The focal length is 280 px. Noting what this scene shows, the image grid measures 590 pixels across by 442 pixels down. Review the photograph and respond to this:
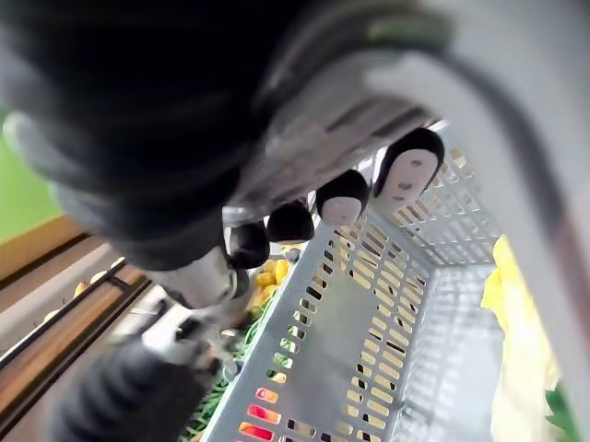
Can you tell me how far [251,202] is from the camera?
0.098 meters

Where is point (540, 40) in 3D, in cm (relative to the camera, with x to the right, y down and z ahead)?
(3.9, -2.9, 4.2)

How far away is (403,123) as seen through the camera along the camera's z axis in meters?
0.064

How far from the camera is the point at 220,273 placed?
0.322ft

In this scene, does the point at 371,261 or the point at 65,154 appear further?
the point at 371,261

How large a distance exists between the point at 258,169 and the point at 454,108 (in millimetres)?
48

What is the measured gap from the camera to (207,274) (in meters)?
0.093

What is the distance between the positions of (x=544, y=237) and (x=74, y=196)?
0.316 ft

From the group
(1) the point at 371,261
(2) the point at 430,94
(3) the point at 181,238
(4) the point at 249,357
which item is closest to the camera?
(2) the point at 430,94

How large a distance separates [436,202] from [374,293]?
11.8cm

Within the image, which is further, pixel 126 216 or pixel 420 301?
pixel 420 301

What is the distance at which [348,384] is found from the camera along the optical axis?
0.915 ft

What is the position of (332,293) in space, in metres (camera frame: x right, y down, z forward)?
(0.046, 0.064, 0.287)

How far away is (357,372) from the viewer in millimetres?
288

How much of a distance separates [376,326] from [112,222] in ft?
1.003

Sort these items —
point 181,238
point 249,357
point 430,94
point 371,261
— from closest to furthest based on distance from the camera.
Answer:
point 430,94 < point 181,238 < point 249,357 < point 371,261

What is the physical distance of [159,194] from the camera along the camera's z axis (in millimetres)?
64

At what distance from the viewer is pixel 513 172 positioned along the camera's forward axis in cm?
4.8

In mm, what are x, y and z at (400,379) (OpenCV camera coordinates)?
(127, 167, 313)

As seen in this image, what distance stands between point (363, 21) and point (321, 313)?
0.258 meters

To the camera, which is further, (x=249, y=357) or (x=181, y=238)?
(x=249, y=357)

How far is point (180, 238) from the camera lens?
75 millimetres

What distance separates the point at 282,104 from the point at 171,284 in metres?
0.067
